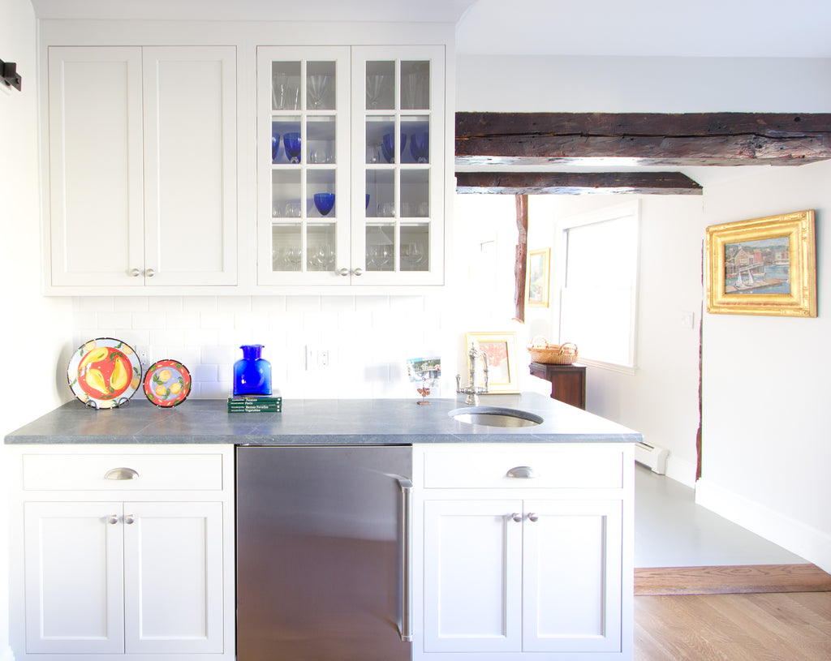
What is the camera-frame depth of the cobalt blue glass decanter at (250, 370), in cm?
229.9
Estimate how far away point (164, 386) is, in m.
2.285
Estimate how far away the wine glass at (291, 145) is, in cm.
214.1
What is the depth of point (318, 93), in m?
2.139
